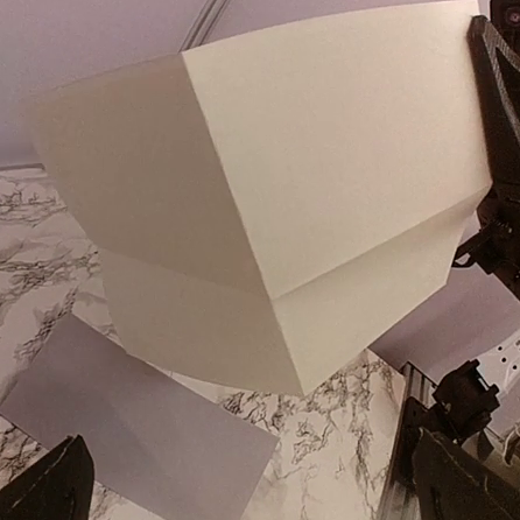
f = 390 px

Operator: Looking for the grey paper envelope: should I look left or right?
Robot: Left.
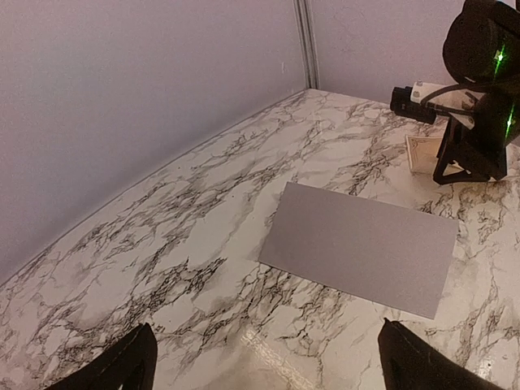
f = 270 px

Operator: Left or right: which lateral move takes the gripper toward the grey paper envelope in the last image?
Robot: Right.
